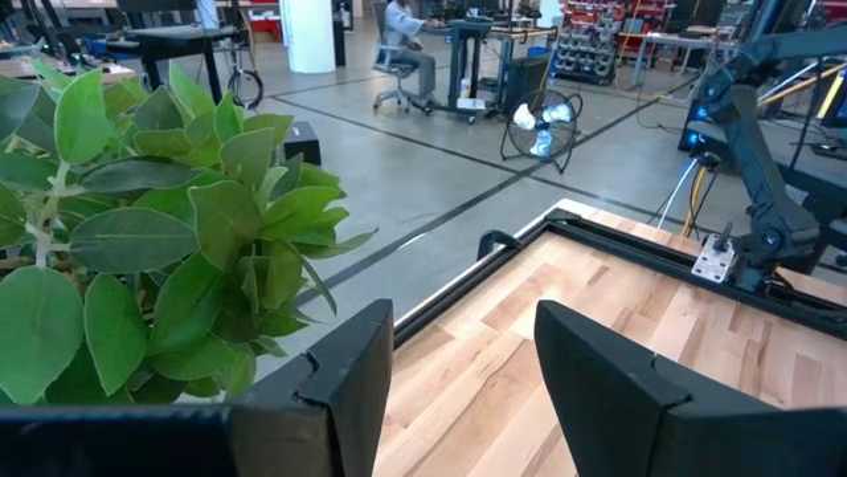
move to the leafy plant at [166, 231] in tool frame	9.5 centimeters to the left, 1.3 centimeters up and 3.4 centimeters forward.
